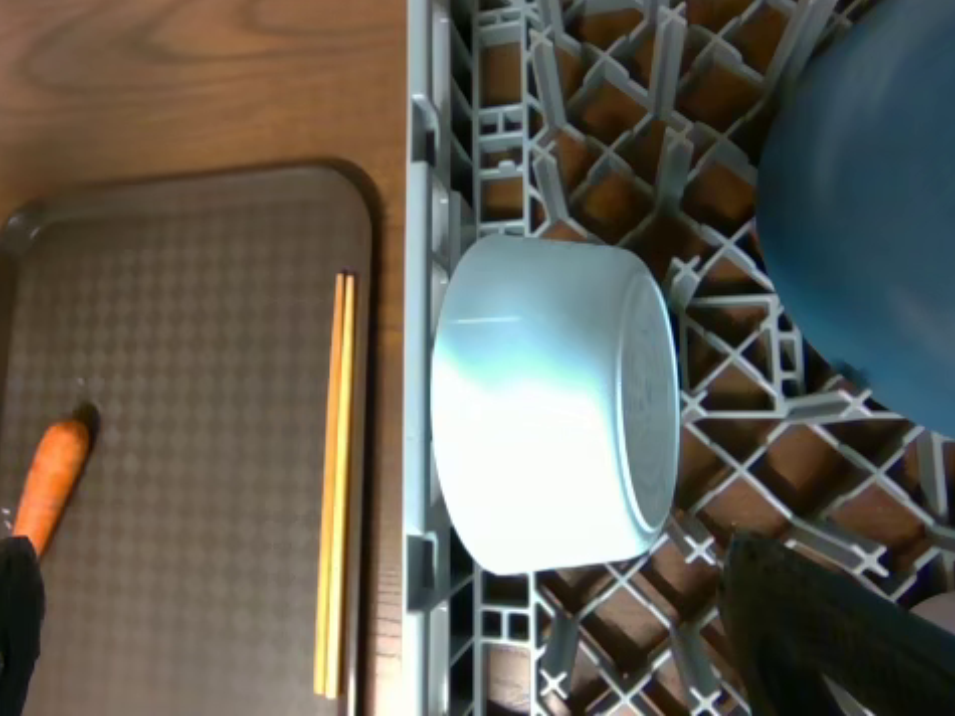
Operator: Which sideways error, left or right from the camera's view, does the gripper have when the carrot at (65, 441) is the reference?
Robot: right
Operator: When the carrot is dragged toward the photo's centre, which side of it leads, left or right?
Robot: right
